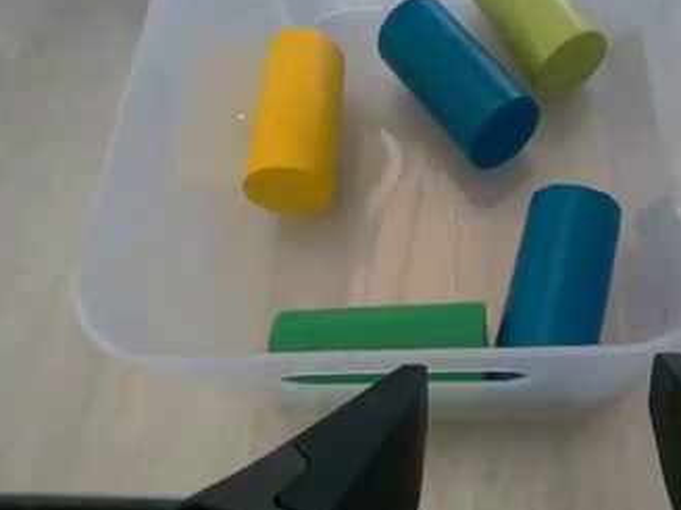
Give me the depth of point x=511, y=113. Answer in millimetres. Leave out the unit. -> 212
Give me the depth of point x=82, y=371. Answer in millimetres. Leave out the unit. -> 239
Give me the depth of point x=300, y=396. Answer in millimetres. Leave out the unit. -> 191
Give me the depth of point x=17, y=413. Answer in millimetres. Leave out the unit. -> 237
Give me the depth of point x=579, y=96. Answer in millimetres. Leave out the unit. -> 245
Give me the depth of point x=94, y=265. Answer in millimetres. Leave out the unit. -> 157
